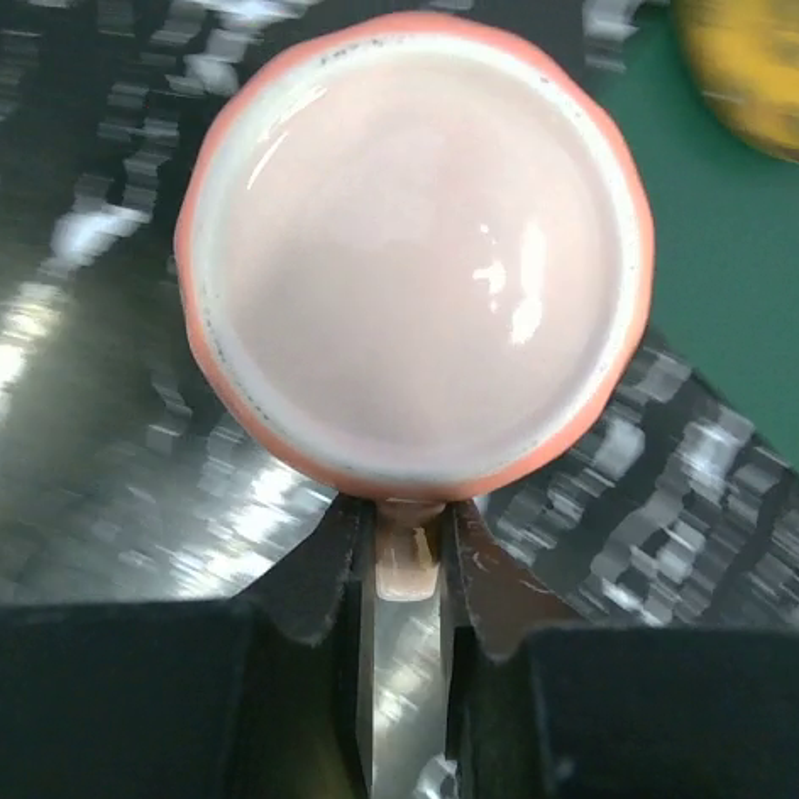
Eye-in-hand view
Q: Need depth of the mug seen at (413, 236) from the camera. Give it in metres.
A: 0.10 metres.
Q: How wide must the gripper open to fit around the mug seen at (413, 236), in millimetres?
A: 77 millimetres.
